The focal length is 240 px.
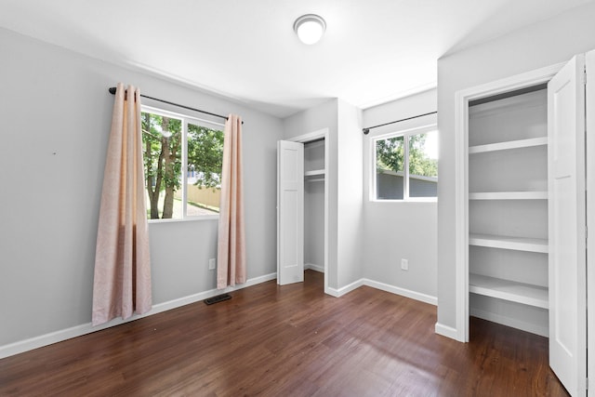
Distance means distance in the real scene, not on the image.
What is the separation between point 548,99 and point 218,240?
10.8 ft

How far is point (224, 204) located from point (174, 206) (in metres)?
0.55

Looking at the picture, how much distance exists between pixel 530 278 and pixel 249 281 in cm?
301

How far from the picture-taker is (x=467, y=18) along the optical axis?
173 cm

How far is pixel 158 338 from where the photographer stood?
2.13 metres

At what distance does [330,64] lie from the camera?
2.34m

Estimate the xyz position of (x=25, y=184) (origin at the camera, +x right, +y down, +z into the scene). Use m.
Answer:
(-2.15, -0.11, 1.93)

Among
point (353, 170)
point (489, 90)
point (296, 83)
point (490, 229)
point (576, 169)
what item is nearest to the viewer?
point (576, 169)

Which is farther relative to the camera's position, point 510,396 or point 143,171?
point 143,171

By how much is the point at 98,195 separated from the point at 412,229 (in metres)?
3.33

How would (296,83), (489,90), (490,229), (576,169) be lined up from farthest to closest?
(296,83), (490,229), (489,90), (576,169)

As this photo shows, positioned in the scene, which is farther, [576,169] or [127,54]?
[127,54]

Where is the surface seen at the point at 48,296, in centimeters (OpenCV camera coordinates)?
(-205, 81, 202)

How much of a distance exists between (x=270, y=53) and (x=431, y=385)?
279 cm

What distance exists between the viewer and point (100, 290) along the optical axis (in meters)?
2.15

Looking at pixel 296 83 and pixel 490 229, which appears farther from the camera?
pixel 296 83

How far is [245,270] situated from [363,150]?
2.30 metres

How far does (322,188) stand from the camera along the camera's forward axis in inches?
159

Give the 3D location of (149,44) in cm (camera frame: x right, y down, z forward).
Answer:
(-123, -128, 204)

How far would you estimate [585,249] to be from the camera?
1393 millimetres

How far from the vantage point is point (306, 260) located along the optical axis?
4320 mm

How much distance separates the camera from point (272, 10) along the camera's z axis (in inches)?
65.5

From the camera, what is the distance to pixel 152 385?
1.59 meters
